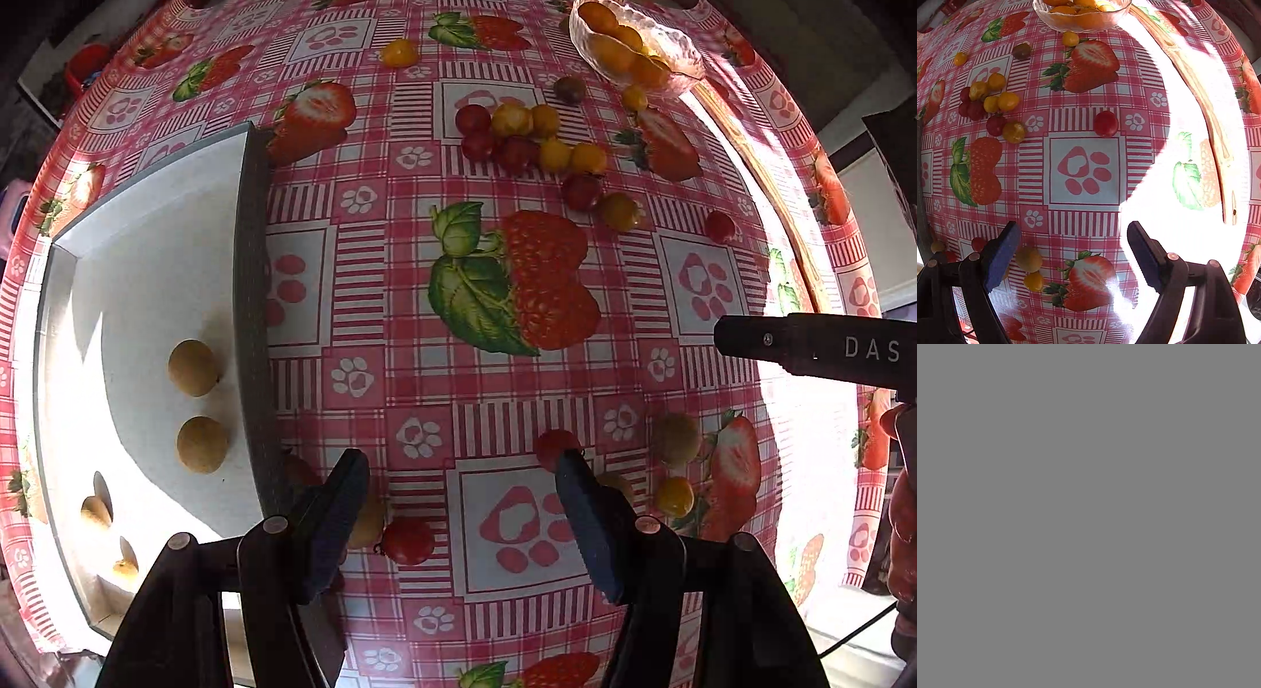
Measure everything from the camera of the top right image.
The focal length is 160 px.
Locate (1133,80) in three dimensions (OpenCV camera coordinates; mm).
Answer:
(50, -98, 151)

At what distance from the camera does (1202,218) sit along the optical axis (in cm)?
14.4

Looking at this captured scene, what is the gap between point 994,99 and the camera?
0.451 feet

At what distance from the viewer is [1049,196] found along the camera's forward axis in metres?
0.15

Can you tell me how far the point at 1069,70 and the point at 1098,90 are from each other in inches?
1.64

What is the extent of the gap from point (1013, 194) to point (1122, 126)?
12.5 cm

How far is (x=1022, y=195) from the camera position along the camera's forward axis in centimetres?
14.9

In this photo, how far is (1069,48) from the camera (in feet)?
0.51

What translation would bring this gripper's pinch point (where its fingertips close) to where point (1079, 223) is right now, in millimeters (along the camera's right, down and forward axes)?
(2, 5, 21)

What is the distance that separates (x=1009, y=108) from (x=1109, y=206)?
13.7cm

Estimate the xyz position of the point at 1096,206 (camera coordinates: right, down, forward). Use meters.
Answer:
(0.007, 0.032, 0.147)

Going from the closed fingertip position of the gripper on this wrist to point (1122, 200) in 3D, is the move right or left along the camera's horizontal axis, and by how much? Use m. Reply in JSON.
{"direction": "right", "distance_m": 0.042}

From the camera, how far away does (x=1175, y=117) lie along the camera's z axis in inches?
5.85

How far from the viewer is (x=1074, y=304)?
14.3cm

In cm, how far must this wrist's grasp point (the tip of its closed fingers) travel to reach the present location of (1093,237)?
3.2

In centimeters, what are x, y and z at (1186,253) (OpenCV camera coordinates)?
(11.4, 8.9, 14.4)

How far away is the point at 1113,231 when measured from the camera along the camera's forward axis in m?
0.15

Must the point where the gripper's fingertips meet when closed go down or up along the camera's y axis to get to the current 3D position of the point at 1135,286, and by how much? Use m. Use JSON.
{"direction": "down", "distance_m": 0.083}

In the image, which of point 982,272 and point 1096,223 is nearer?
point 982,272

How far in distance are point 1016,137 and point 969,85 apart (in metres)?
0.13

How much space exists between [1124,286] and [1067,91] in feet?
0.71

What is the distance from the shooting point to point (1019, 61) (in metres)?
0.15

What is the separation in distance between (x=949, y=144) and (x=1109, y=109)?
0.20m

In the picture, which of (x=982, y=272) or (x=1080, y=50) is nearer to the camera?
(x=982, y=272)

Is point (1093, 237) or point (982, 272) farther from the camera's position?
point (1093, 237)
